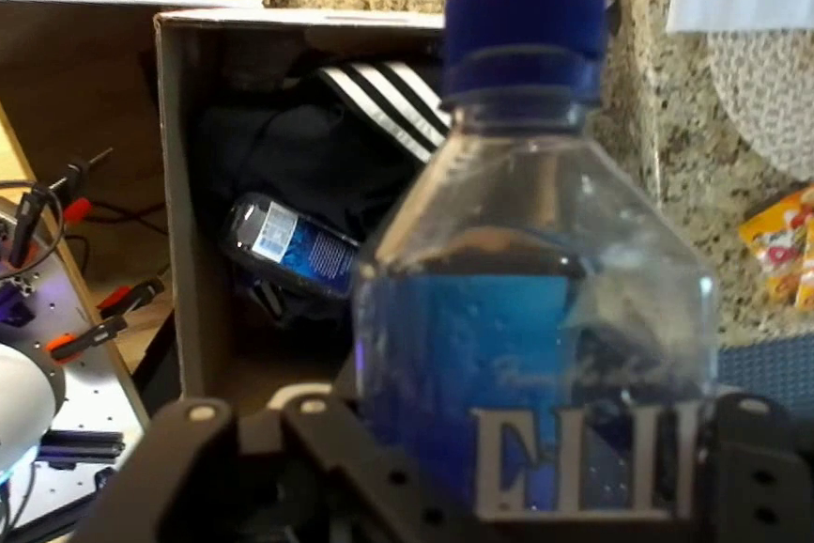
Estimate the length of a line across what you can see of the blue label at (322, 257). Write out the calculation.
Real size ≈ 4.9 cm
Edge pixels: (311, 280), (335, 234)
Apparent size = √((335 - 311)² + (280 - 234)²) = 52 px
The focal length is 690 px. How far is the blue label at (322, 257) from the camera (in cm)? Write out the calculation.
Distance = focal length × real size / apparent size = 690 × 4.9 / 52 = 65.0 cm
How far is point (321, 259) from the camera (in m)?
0.647
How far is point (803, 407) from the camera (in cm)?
86.1
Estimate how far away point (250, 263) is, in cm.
64.3
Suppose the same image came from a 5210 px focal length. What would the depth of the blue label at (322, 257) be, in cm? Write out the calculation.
Distance = focal length × real size / apparent size = 5210 × 4.9 / 52 = 490.9 cm
